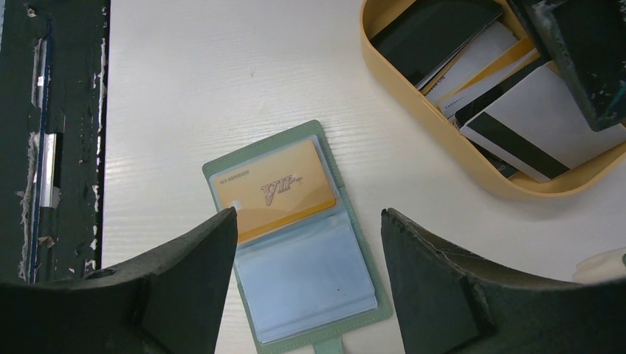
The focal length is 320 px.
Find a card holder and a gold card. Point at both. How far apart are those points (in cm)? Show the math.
Card holder: pixel (311, 290), depth: about 23.3 cm
Gold card: pixel (277, 188), depth: about 24.6 cm
Difference in the image plane: about 7.9 cm
Depth difference = 24.6 - 23.3 = 1.3 cm
Straight-line distance = sqrt(difference in the image plane^2 + depth difference^2) = sqrt(7.9^2 + 1.3^2) = 8.0 cm
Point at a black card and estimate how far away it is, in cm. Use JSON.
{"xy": [438, 25], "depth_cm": 23.8}
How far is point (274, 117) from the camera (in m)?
0.268
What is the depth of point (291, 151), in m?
0.249
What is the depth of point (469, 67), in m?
0.232
